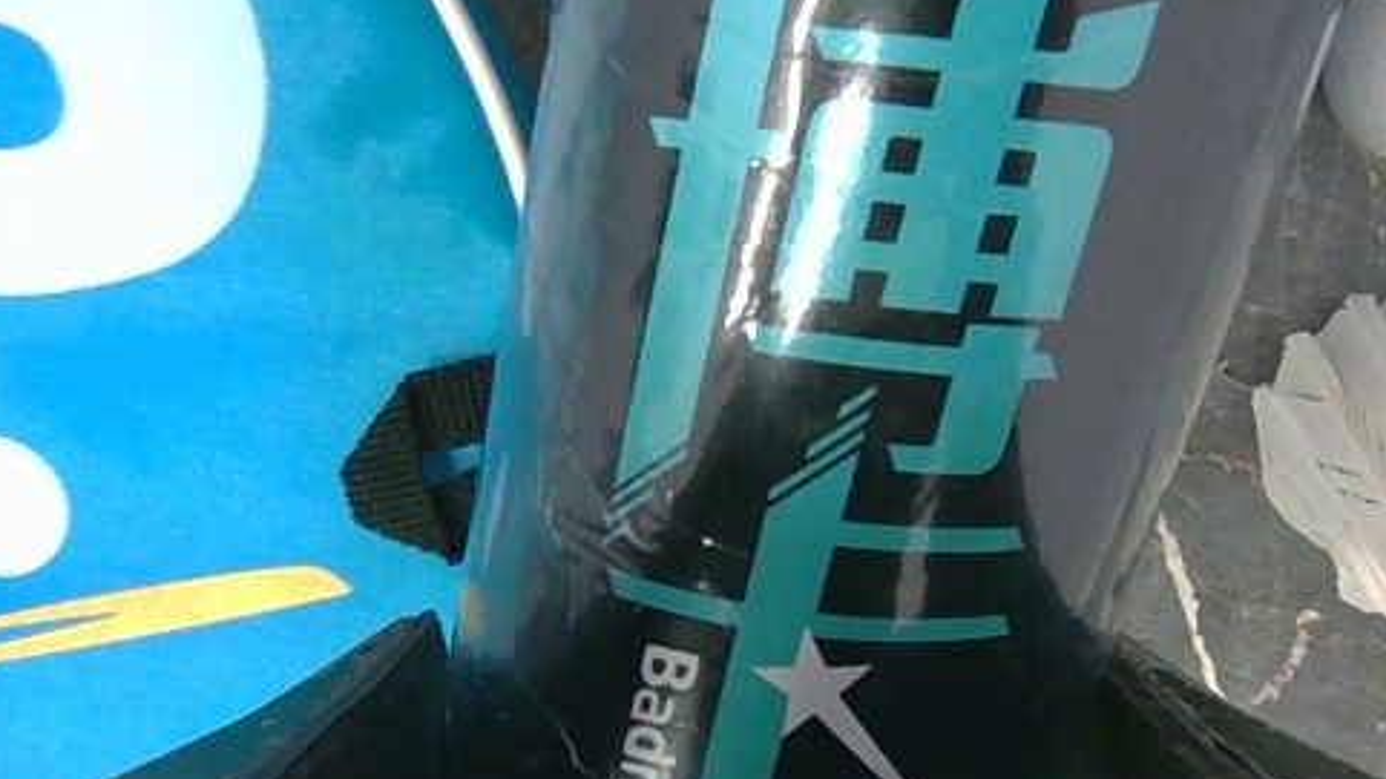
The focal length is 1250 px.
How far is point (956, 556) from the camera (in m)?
0.099
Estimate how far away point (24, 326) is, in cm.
16.2
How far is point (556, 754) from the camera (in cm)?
10.6
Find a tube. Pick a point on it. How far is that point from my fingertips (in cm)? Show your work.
Where the fingertips would meet: pixel (748, 641), depth ~ 15.0 cm
Tube: pixel (941, 30), depth ~ 8.6 cm
Ahead = object depth - fingertip depth = 8.6 - 15.0 = -6.4 cm
Right of the fingertips ~ 1.4 cm
Down from the fingertips ~ -5.0 cm
Total distance = sqrt(ahead**2 + right**2 + down**2) = sqrt((-6.4)**2 + 1.4**2 + (-5.0)**2) = 8.2 cm
